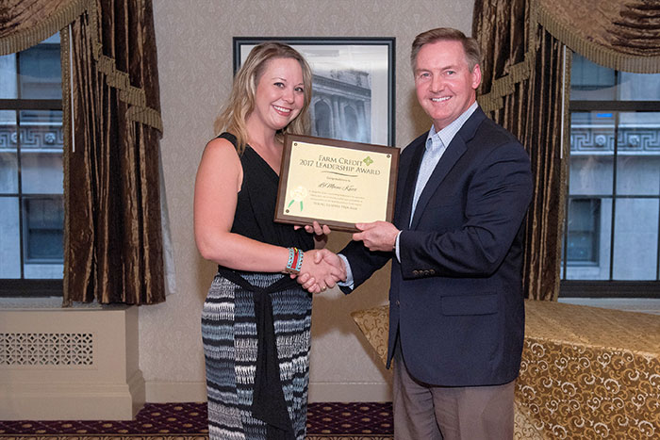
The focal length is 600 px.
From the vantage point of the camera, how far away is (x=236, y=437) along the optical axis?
2064 millimetres

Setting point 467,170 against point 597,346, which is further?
point 597,346

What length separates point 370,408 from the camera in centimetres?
408

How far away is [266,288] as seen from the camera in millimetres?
2098

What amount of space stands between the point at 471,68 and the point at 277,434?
1.44 metres

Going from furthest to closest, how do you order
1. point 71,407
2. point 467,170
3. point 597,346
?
point 71,407 → point 597,346 → point 467,170

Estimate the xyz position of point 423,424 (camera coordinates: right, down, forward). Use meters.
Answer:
(0.33, 0.73, 2.15)

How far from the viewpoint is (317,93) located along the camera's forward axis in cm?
401

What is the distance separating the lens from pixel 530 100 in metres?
3.80

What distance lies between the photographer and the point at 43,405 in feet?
12.6

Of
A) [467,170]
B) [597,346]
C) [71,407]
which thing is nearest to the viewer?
[467,170]

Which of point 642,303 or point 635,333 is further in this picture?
point 642,303

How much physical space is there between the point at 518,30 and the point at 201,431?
124 inches

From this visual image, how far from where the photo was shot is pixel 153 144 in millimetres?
3939

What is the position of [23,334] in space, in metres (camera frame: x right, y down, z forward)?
(-1.97, 0.73, 3.87)

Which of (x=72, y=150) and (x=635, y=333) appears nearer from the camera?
(x=635, y=333)

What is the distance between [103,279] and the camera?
386 centimetres

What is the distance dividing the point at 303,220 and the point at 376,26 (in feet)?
7.62

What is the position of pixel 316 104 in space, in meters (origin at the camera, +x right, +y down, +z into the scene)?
(-0.09, -0.77, 4.01)

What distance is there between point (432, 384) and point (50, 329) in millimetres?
2860

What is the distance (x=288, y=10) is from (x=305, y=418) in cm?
277

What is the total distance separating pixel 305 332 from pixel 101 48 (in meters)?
2.52

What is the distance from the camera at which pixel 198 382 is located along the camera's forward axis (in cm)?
418
